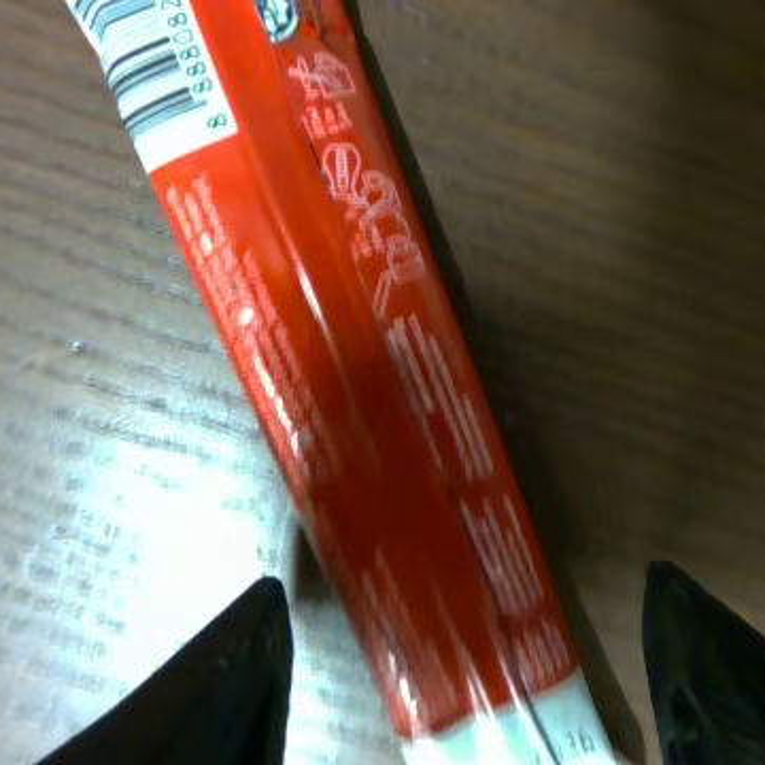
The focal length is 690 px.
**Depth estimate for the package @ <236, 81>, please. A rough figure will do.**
roughly 3 in

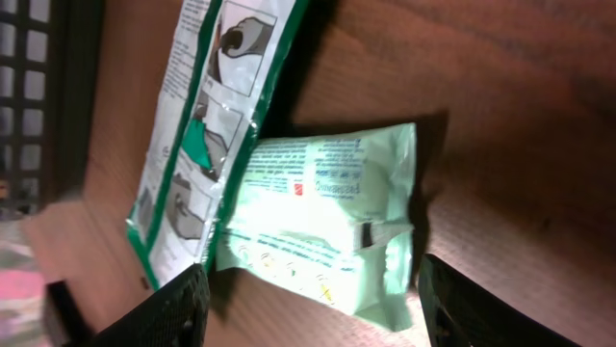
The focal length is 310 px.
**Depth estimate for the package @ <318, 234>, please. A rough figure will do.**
roughly 5 in

